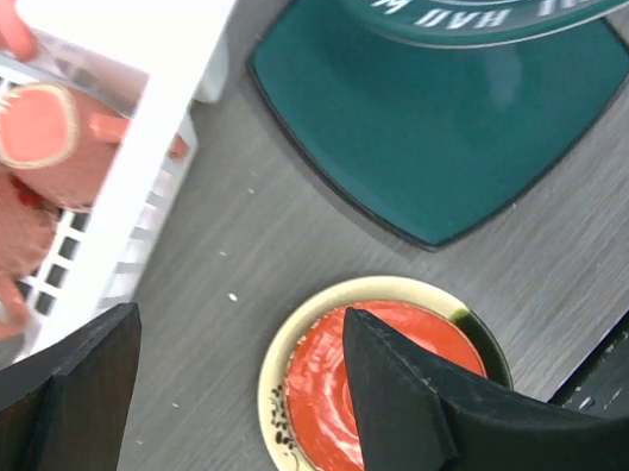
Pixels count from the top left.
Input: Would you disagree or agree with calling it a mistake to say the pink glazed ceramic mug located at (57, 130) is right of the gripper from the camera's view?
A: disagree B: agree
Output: B
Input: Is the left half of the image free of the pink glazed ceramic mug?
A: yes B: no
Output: B
